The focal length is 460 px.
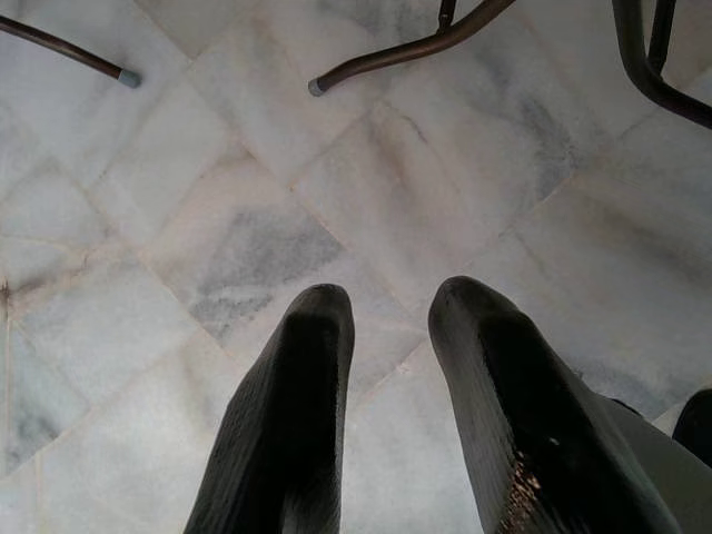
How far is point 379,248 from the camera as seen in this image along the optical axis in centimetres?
67.3

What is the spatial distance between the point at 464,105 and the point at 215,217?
16.56 inches

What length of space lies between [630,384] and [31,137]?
1044 millimetres

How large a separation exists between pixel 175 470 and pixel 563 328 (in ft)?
2.028

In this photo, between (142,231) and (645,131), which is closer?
(645,131)

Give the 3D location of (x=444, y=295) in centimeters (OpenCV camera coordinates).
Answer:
(1.8, 0.6, 9.8)

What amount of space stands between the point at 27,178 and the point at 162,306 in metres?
0.354

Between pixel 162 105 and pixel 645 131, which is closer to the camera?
pixel 645 131

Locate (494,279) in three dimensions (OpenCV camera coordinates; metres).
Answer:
(0.193, 0.018, 0.646)

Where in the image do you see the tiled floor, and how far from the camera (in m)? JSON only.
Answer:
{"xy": [223, 177], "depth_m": 0.720}

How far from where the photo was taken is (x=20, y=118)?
808 mm

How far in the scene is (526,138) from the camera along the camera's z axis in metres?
0.655

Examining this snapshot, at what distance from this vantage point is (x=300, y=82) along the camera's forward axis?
712 millimetres

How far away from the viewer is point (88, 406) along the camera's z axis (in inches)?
28.71

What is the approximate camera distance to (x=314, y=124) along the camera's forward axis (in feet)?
2.307

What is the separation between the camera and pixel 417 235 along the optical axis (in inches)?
26.24

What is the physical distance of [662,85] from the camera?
1.560 ft
